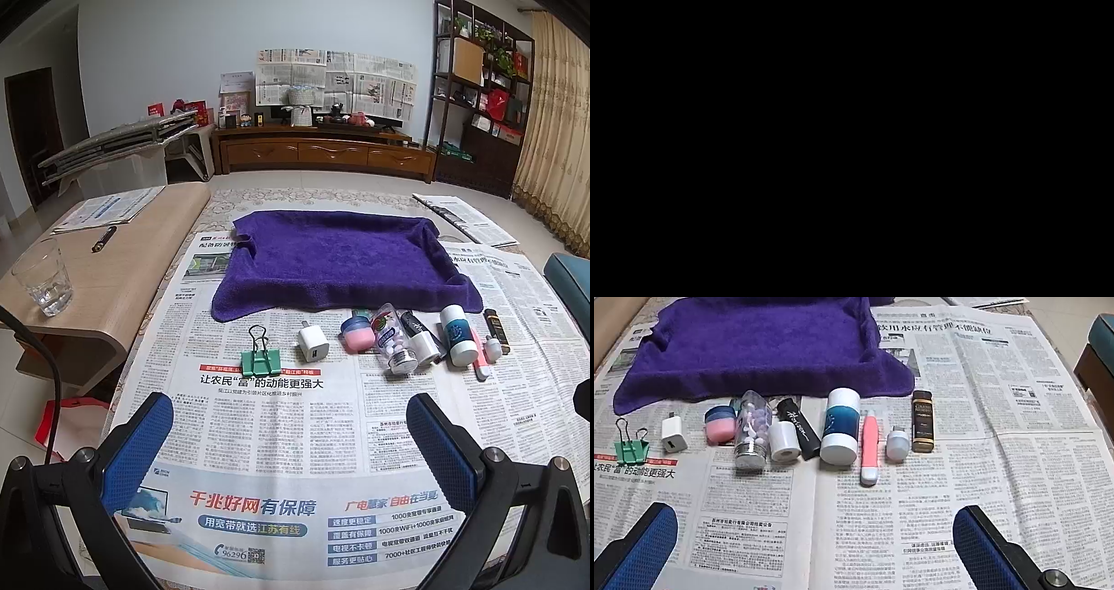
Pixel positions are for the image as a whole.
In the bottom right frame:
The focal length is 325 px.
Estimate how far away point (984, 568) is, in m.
0.079
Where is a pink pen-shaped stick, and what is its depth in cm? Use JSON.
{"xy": [869, 447], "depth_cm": 31.7}
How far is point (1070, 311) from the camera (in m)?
1.296
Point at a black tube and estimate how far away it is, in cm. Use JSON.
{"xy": [800, 430], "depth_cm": 33.9}
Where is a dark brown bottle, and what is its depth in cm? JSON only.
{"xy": [922, 422], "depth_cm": 33.5}
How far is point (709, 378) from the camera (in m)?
0.377
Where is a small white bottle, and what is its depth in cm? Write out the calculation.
Location: (897, 443)
Edge pixels: (897, 430), (897, 463)
Size in the image = 463 - 430 = 33 px
Real size ≈ 3.3 cm
Depth = focal length * real size / size in the image = 325 * 3.3 / 33 = 32.5 cm
